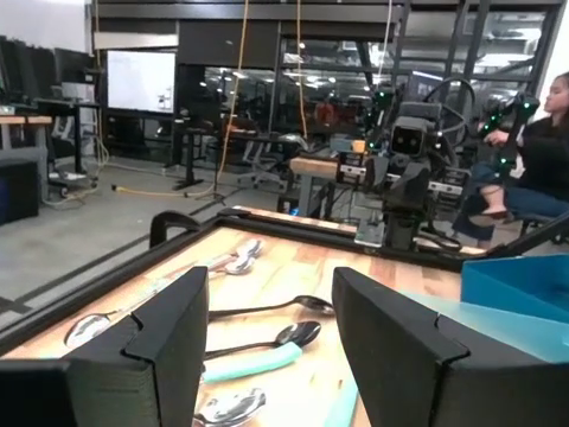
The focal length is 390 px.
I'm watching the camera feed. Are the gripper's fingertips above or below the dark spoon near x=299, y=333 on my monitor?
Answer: above
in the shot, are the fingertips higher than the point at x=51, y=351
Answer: yes
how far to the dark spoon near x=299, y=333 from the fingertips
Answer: around 33.7 cm
